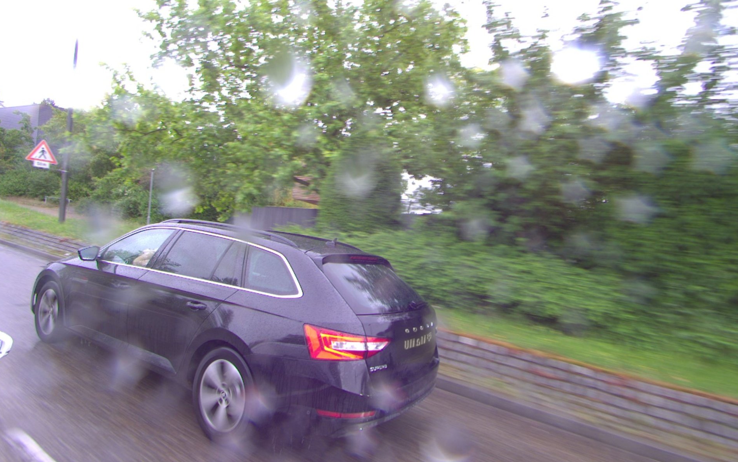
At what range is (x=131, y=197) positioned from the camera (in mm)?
29949

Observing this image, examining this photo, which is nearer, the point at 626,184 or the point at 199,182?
the point at 626,184

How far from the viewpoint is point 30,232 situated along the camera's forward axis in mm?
11880

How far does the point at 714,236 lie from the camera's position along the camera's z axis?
198 inches

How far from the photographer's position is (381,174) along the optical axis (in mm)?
9064

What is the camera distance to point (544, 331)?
5564 millimetres

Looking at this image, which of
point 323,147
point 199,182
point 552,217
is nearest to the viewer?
point 552,217

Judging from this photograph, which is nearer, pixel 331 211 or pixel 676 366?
pixel 676 366

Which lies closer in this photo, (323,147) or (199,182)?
(323,147)

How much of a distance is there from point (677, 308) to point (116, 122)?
15.5 meters

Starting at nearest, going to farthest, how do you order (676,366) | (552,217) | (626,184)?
(676,366) < (626,184) < (552,217)

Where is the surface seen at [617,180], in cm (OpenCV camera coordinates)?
(378, -74, 582)

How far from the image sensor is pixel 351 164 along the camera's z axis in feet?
30.2

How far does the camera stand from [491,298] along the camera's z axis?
6.48m

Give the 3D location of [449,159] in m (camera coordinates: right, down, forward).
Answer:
(1.61, -1.37, 7.71)

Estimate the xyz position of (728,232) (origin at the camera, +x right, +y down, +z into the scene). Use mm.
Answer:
(4657, 21, 4928)

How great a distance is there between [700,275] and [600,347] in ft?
5.54

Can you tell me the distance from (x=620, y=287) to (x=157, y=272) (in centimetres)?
595

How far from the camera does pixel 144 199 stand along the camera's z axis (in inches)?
1089

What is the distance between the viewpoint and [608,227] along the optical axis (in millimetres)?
5963

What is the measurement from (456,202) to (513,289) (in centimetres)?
242

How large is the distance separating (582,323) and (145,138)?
13555mm

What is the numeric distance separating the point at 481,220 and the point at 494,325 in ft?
7.63
